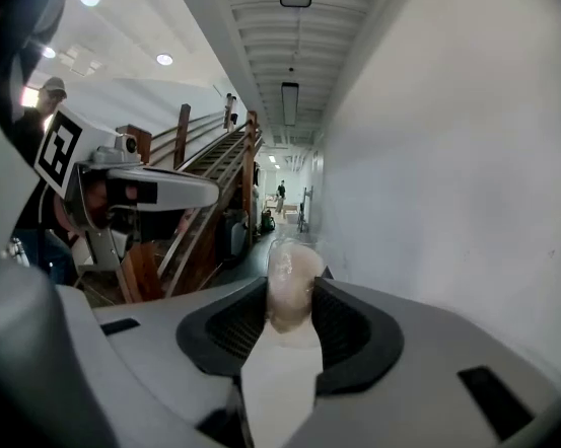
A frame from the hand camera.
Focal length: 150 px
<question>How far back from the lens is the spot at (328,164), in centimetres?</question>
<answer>Maybe 200.2 centimetres.</answer>
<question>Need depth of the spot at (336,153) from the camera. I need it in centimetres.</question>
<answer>That's 162.9 centimetres.</answer>
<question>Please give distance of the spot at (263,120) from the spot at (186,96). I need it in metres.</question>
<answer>It comes to 1.627 metres.</answer>
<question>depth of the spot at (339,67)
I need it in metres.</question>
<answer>I'd estimate 1.161 metres.</answer>
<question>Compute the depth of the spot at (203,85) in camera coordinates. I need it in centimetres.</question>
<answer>Its depth is about 245.5 centimetres.</answer>
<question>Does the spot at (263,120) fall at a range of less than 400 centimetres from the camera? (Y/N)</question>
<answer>Y</answer>
